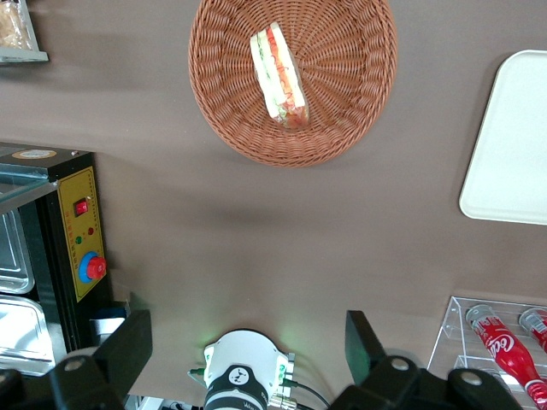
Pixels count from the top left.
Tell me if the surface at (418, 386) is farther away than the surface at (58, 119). No
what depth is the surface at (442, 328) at About 67.5cm
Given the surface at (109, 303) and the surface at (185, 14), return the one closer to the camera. The surface at (185, 14)
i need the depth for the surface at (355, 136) About 50.2cm
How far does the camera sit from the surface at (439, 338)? About 68.5cm
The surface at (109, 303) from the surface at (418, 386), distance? About 75.2cm
